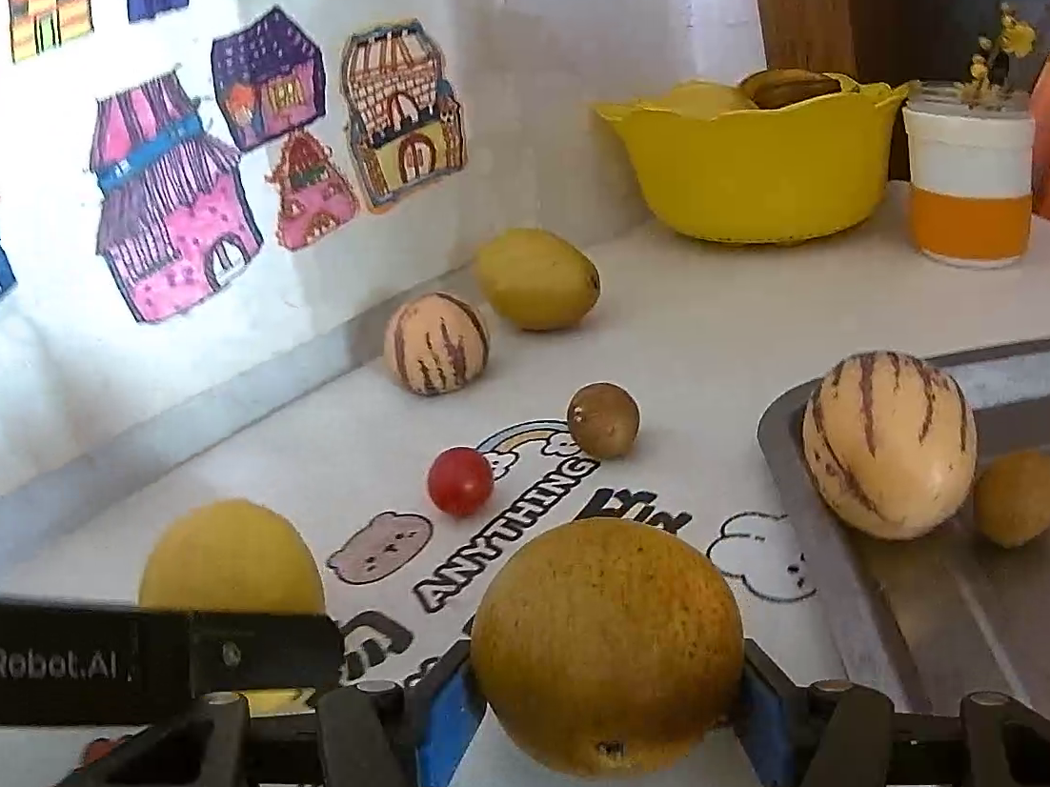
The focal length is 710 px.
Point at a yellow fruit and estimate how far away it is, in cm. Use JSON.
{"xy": [605, 637], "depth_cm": 10.7}
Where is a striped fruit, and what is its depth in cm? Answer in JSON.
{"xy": [891, 440], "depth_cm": 17.5}
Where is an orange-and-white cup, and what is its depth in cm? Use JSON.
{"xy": [970, 156], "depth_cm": 33.7}
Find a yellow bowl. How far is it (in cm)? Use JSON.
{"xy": [790, 173], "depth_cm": 38.3}
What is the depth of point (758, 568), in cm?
20.4
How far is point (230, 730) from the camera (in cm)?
7.5
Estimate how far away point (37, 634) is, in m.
0.079
